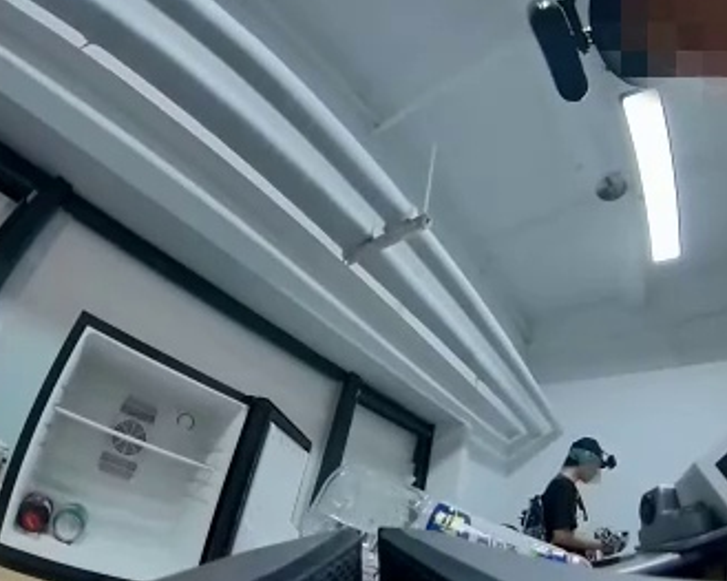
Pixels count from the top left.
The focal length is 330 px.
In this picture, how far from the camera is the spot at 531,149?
About 6.8 feet

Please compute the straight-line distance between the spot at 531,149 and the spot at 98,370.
About 8.2 feet

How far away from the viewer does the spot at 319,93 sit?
About 5.9 feet

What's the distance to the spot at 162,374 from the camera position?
About 2.0 feet

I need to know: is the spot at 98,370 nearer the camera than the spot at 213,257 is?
Yes

